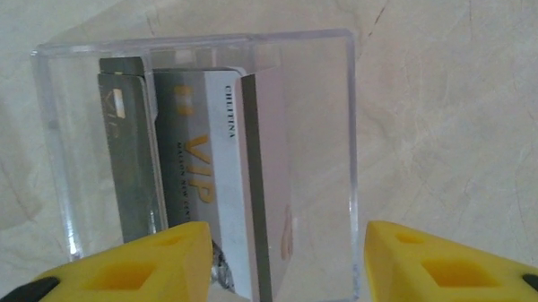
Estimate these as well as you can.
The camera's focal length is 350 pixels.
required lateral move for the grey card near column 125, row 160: Left.
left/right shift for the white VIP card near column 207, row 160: 1.1 inches left.
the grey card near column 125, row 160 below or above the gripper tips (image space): Above.
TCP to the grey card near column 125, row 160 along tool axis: 1.8 inches.
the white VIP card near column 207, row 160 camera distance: 4.9 inches.
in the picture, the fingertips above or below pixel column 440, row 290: Above.
